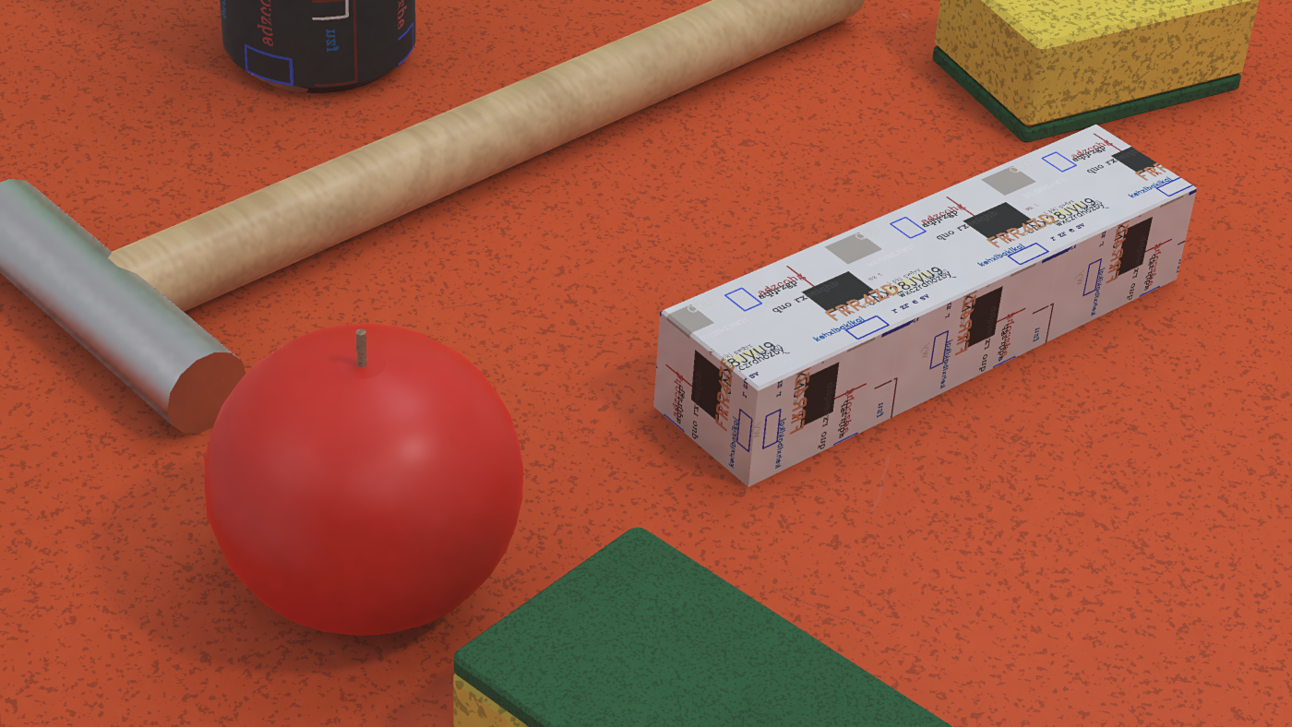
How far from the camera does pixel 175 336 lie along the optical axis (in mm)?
713

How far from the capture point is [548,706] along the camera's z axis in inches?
23.64

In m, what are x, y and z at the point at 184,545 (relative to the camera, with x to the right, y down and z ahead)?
(-0.126, 0.050, 0.683)

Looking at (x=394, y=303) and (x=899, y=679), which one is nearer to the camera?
(x=899, y=679)

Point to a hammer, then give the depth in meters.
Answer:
(351, 199), 0.782 meters

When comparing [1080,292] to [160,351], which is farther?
[1080,292]

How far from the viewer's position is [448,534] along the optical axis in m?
0.62

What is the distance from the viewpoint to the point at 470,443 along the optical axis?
62.5 centimetres

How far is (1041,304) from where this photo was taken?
0.76 meters

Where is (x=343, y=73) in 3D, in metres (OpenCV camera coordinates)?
(-0.103, -0.099, 0.856)

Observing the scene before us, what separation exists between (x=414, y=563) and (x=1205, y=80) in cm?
39.9

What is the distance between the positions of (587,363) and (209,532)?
0.430ft

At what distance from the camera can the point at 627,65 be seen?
84.6cm

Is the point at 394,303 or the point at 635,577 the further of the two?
the point at 394,303

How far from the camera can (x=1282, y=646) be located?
674 millimetres

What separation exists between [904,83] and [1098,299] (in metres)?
0.14

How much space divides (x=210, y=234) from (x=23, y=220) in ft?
0.18

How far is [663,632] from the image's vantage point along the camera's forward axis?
0.62 metres
